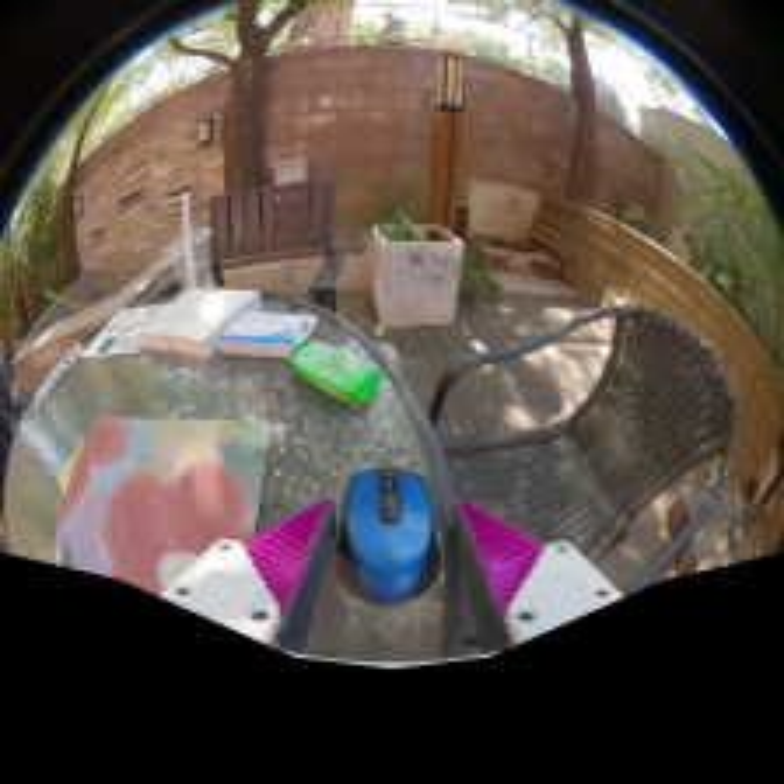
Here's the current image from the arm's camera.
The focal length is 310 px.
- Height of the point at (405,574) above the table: 2.7 cm
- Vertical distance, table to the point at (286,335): 1.6 cm
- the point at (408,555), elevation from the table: 3.3 cm
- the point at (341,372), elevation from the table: 1.6 cm
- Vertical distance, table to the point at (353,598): 0.0 cm
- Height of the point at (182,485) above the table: 0.0 cm
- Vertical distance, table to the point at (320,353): 1.8 cm
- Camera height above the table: 19.4 cm
